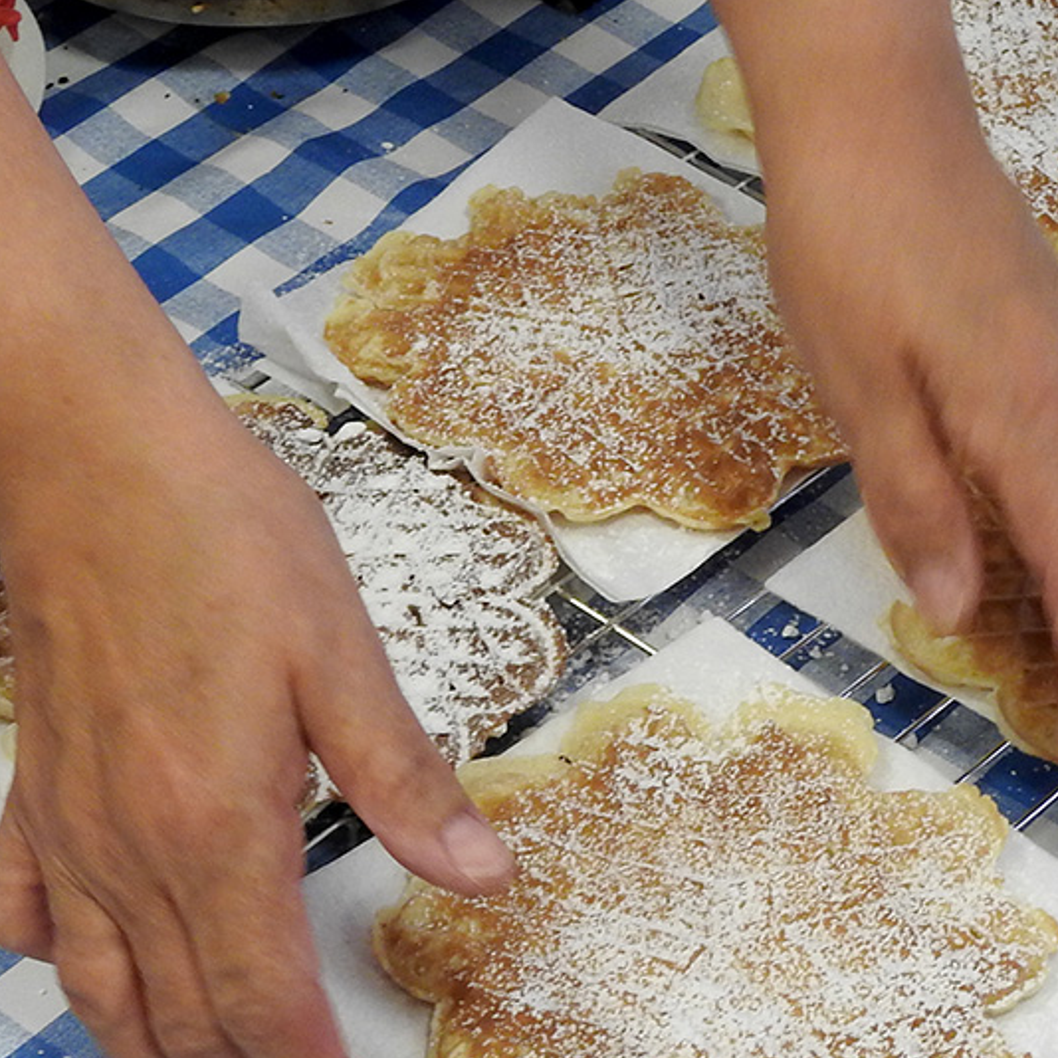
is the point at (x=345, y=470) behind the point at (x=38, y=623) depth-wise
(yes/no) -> Yes
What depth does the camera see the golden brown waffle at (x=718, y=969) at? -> 87.0 centimetres
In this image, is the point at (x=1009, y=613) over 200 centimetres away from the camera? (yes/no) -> No
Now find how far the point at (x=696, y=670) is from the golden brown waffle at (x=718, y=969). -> 10.8 centimetres
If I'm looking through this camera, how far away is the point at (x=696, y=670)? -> 94.5 centimetres
